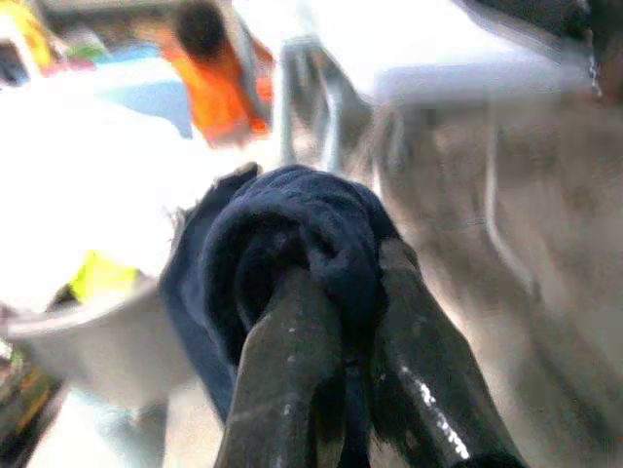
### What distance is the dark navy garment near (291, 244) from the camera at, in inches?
approximately 3.2 in

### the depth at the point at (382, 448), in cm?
approximately 6.4 cm

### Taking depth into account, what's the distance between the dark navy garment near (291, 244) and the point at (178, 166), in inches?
approximately 14.8 in

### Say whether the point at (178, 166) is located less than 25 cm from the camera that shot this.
no

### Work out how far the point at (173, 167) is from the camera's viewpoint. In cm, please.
approximately 41.8 cm

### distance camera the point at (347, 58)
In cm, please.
approximately 44.0 cm

